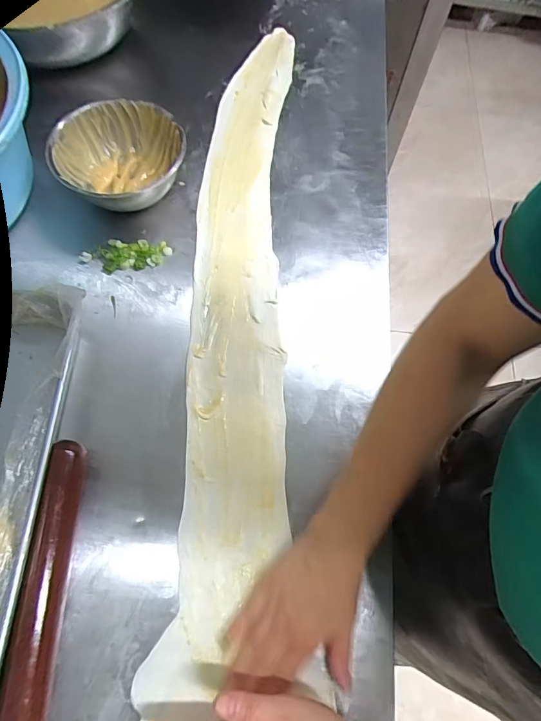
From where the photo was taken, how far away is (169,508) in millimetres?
440

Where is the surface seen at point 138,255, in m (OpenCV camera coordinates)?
(-0.173, -0.137, 0.552)

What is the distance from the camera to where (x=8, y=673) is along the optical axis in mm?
347

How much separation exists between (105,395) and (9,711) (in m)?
0.280

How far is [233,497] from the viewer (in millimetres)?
440

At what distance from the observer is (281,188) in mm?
611

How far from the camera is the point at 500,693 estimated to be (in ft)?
1.251

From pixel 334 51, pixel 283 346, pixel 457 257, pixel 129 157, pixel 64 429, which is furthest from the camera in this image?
pixel 457 257

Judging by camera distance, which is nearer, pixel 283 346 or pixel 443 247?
pixel 283 346

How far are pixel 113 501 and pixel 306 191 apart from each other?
18.86 inches

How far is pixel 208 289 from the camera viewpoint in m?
0.541

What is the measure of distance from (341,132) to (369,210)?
0.154 metres

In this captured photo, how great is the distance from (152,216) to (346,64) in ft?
1.512

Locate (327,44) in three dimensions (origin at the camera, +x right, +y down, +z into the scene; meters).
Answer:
(0.103, -0.572, 0.764)

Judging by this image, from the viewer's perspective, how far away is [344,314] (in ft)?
1.827

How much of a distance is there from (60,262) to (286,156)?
0.362 meters

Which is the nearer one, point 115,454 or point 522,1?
point 115,454

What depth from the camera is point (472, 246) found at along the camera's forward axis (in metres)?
1.646

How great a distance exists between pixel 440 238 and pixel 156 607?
5.479ft

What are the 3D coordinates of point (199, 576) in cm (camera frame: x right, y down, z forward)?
(-6.9, 21.1, 41.1)

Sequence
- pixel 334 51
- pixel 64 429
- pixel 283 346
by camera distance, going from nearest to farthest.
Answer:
pixel 64 429
pixel 283 346
pixel 334 51

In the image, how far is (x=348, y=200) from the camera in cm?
60.7
